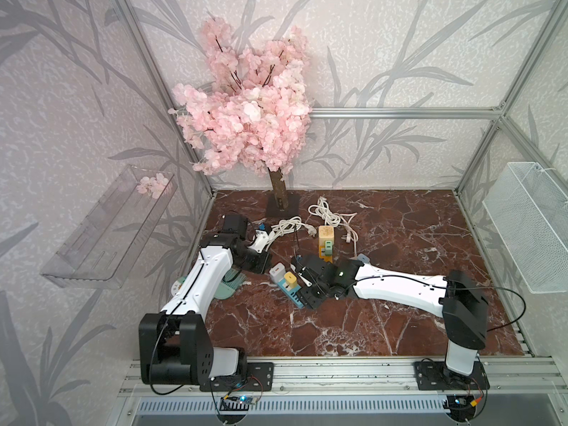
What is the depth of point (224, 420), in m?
0.691
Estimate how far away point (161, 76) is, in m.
0.863
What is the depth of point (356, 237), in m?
1.026
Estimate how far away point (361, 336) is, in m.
0.824
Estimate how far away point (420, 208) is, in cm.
116.4
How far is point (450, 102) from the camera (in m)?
0.955
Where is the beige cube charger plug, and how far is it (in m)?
(326, 232), 0.971 m
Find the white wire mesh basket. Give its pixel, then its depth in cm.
(557, 253), 61.7 cm
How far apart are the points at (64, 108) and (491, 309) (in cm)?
129.2
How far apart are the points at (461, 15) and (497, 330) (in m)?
0.960
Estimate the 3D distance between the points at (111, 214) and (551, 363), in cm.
133.3
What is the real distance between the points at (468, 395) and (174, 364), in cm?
75.6
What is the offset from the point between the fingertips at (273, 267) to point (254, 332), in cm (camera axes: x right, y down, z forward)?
-5.8, 20.7, -0.8
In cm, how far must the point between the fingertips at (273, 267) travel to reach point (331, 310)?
24.4
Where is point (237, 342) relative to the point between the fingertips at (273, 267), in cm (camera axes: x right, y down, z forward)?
-10.7, 22.9, -2.5
